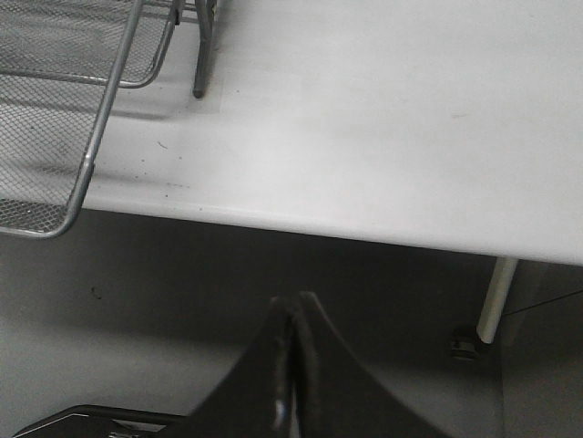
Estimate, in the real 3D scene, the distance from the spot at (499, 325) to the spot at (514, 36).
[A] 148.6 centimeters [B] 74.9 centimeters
[B] 74.9 centimeters
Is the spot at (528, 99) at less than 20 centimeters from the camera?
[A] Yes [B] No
[B] No
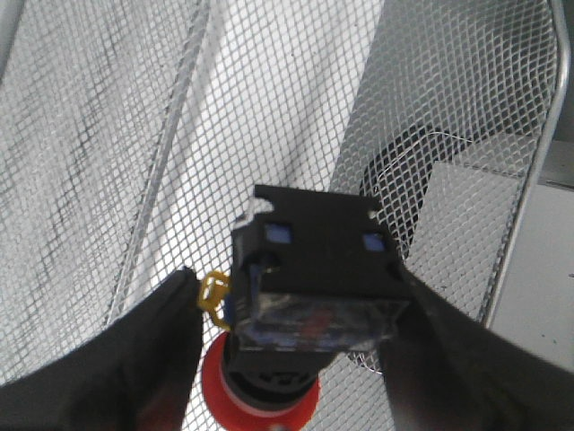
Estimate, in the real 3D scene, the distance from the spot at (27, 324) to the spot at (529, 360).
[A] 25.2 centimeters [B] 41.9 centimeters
[A] 25.2 centimeters
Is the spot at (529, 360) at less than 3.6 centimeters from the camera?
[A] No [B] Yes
[A] No
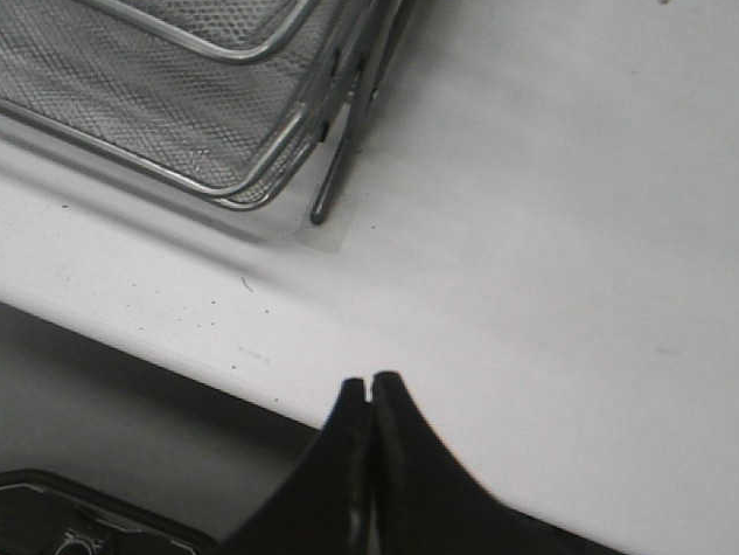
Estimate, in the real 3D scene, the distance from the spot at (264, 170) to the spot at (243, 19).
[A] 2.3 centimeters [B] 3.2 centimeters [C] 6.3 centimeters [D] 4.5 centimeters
[C] 6.3 centimeters
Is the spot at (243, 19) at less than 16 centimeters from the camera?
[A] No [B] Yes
[A] No
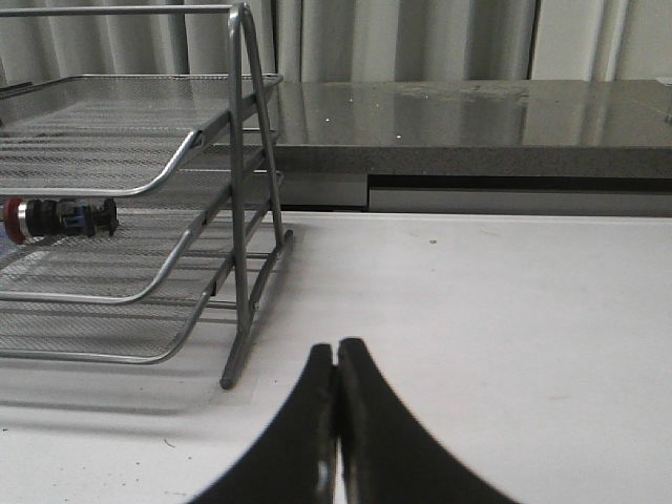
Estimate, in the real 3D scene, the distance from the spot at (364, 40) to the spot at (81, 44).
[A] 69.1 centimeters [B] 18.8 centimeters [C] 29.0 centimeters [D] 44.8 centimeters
[A] 69.1 centimeters
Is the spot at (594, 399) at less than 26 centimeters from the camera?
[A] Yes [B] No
[B] No
